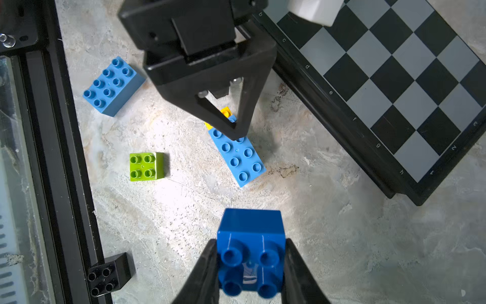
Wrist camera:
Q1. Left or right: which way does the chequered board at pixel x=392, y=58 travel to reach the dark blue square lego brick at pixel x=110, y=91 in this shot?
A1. Left.

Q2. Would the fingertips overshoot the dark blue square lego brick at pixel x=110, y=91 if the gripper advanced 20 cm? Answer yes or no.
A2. Yes.

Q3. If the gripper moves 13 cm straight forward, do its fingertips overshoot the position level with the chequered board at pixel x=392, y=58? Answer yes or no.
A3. No.

